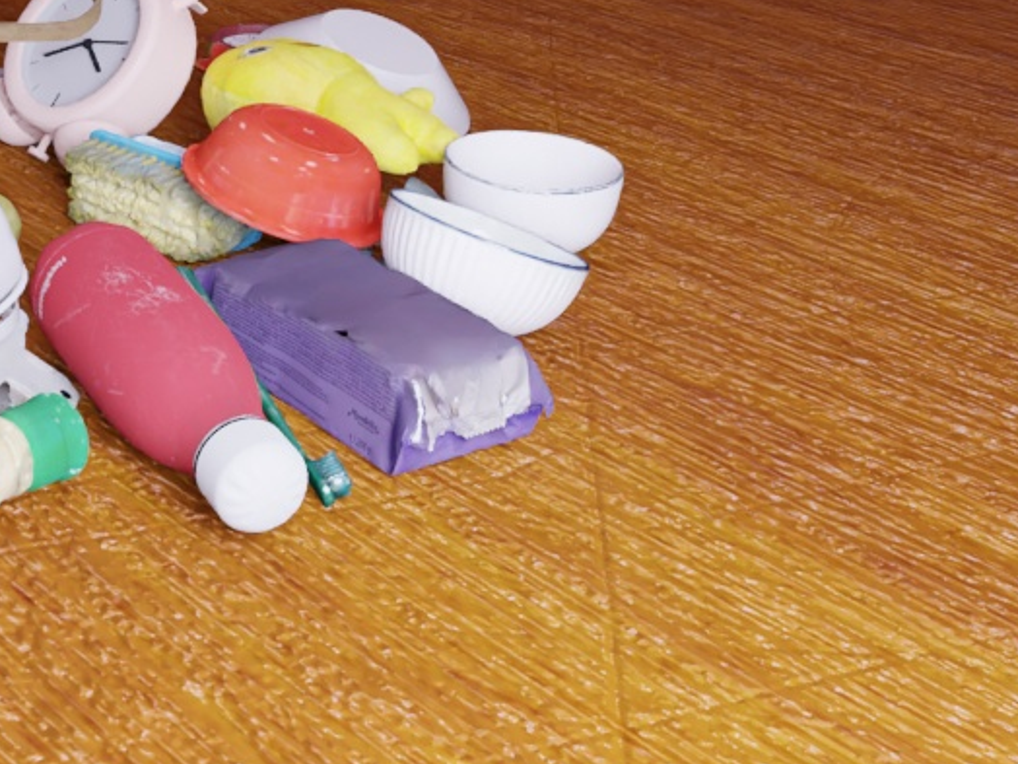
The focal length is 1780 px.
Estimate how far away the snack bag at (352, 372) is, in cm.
92.8
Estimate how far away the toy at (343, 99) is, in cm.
120.1
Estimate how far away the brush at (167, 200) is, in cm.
110.1
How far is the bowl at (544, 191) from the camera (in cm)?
112.7
